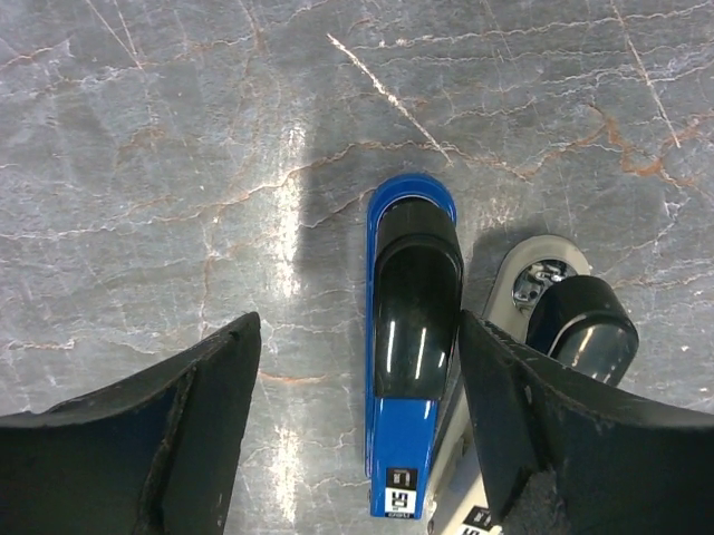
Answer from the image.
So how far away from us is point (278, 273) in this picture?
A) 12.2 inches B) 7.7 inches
B)

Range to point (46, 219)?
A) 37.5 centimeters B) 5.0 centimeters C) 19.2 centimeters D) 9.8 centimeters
C)

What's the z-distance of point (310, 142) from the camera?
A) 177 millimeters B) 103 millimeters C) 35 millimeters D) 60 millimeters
A)

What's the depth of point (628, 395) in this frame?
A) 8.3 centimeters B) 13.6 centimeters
A)

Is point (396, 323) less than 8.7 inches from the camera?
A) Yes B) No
A)

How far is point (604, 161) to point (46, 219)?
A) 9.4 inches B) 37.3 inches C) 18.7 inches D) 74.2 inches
A)

